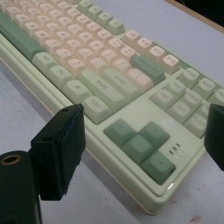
1. From where this photo was taken, how far away is the arrow key at (140, 142)? In inches, please. Round it.
6 inches or so.
2. Tell me if the arrow key at (140, 142) would slide into a 2 inches opening without touching the sides. Yes or no?
yes
